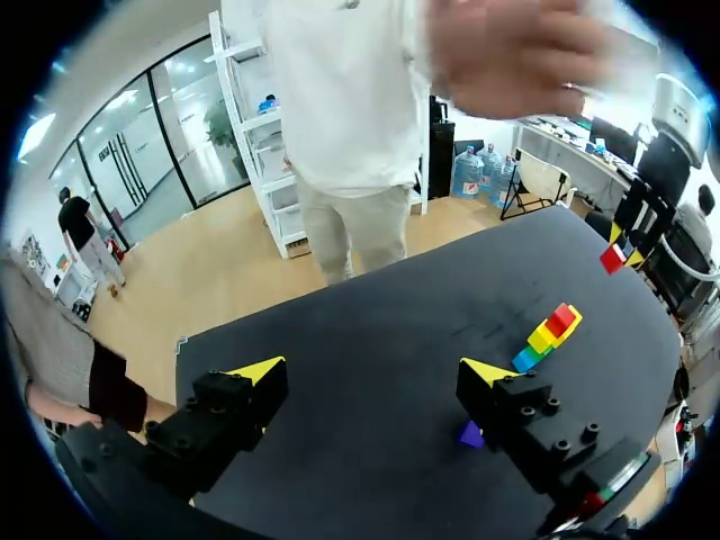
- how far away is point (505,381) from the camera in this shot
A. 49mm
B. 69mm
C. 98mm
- B
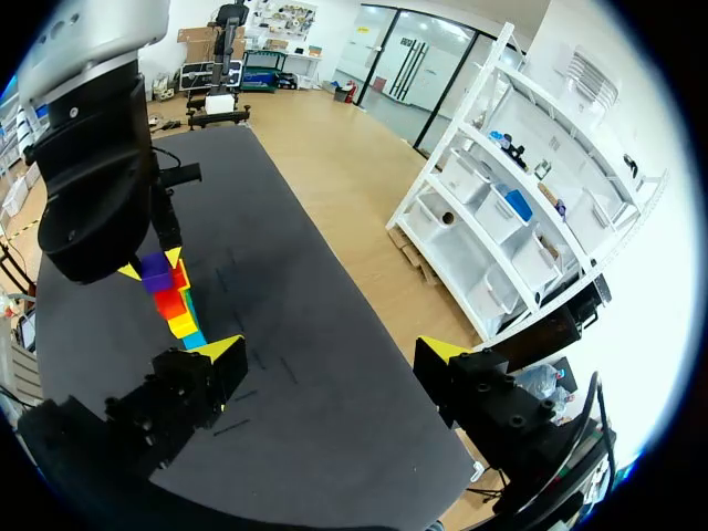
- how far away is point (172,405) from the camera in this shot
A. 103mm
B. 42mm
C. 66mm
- B
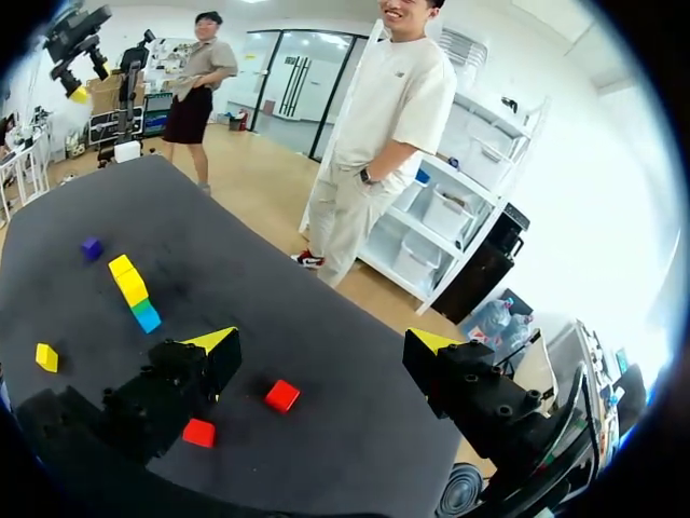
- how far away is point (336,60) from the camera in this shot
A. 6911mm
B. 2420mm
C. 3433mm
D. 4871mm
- B
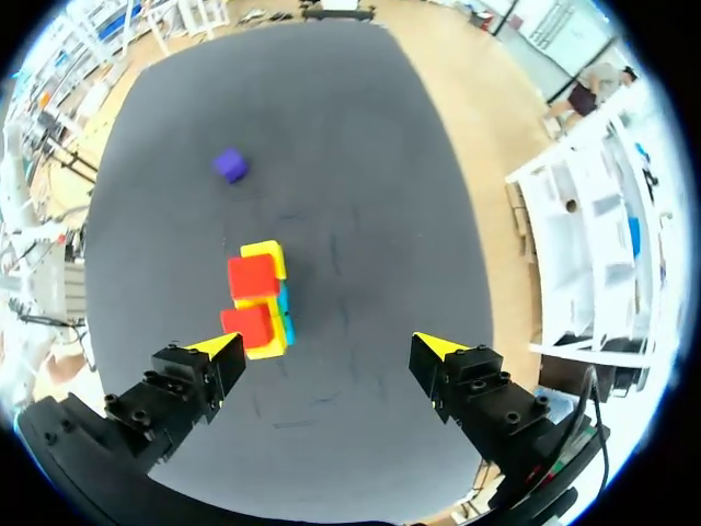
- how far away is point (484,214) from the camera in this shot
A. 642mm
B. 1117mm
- B
